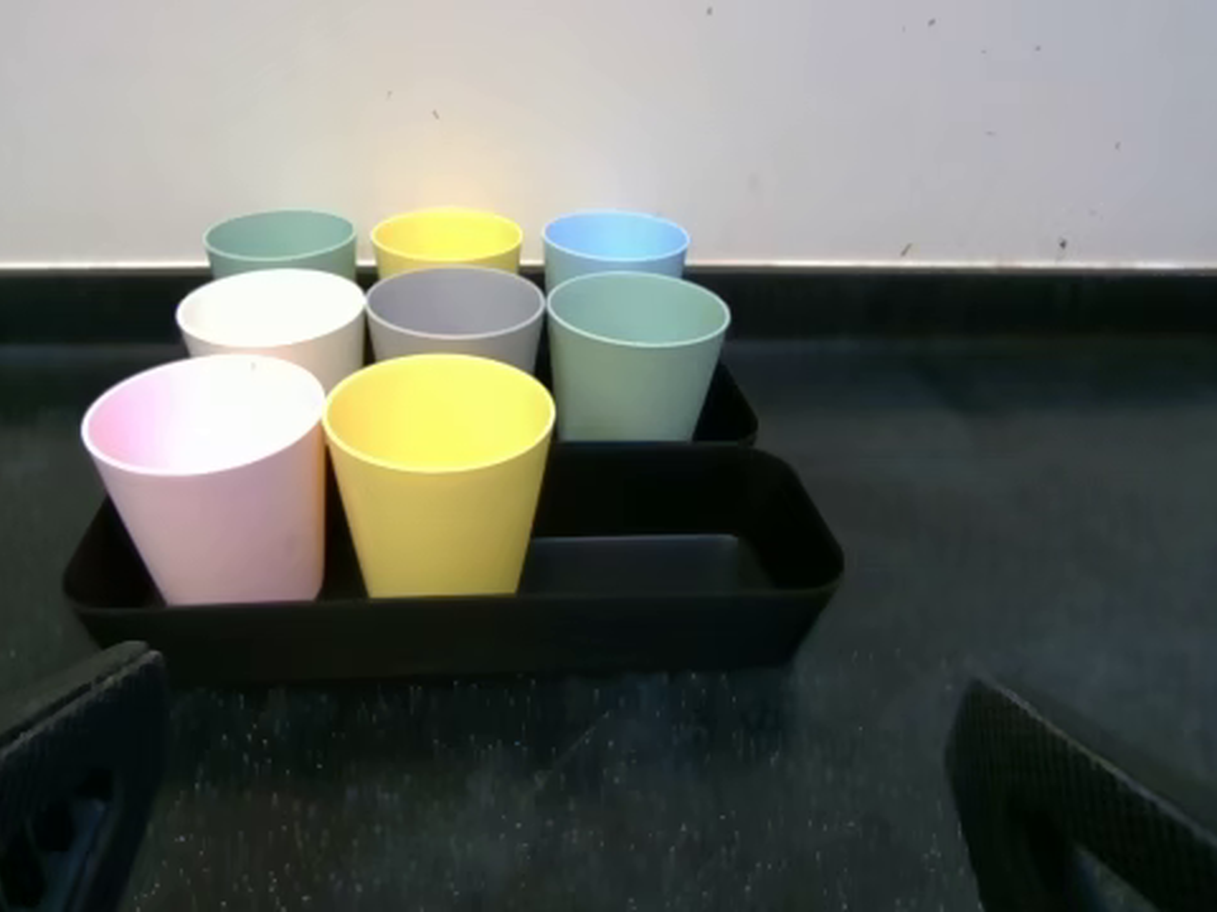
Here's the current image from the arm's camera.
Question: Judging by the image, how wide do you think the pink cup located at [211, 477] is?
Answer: From the image, the width of the pink cup located at [211, 477] is estimated at 6.6 cm.

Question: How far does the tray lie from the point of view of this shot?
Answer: Relative to the camera, the tray sits at a depth of 26.5 cm.

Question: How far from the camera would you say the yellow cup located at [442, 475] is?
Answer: The yellow cup located at [442, 475] has a depth from the camera of 23.9 cm.

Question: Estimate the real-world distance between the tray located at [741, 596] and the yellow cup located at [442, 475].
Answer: The straight-line distance between the tray and the yellow cup located at [442, 475] is 10.5 cm.

